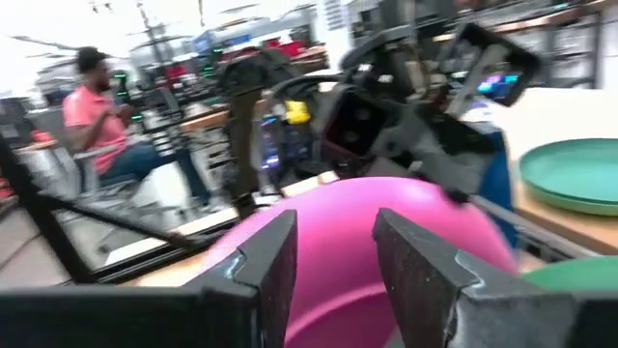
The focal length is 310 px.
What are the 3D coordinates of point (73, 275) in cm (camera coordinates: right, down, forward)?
(-46.9, 20.9, 62.7)

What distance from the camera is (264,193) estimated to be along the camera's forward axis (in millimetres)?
737

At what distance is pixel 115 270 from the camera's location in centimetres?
68.6

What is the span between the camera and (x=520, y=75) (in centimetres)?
20.2

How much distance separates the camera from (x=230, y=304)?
4.3 cm

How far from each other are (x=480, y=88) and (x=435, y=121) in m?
0.041

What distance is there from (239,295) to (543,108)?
3.950 feet

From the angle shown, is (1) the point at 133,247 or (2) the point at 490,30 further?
(1) the point at 133,247

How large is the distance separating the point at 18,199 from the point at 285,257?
70.0 cm

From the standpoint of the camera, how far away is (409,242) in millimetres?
80

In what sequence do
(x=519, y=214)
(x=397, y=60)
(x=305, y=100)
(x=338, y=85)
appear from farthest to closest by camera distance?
1. (x=519, y=214)
2. (x=305, y=100)
3. (x=397, y=60)
4. (x=338, y=85)

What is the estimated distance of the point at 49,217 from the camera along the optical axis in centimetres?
58.5

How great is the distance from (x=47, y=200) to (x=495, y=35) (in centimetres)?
72.3

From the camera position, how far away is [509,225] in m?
0.417

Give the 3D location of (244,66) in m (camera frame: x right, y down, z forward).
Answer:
(-0.094, -0.160, 0.474)

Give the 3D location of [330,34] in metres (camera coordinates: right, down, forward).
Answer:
(0.152, -0.896, 2.042)

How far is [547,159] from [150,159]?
2.166 meters

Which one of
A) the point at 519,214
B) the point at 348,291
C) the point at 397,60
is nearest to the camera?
the point at 348,291

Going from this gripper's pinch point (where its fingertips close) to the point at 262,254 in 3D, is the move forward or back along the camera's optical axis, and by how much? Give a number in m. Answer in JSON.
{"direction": "back", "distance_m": 0.037}

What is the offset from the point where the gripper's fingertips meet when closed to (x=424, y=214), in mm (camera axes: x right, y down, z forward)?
(38, -1, 22)

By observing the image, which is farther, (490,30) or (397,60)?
(397,60)

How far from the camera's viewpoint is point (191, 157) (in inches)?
88.00

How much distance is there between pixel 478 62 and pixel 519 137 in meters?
0.765

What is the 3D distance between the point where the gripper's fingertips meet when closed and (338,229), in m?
0.006

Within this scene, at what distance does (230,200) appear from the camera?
0.714 metres

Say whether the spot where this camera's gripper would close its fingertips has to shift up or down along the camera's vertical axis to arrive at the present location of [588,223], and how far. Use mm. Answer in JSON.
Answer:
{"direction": "down", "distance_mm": 63}
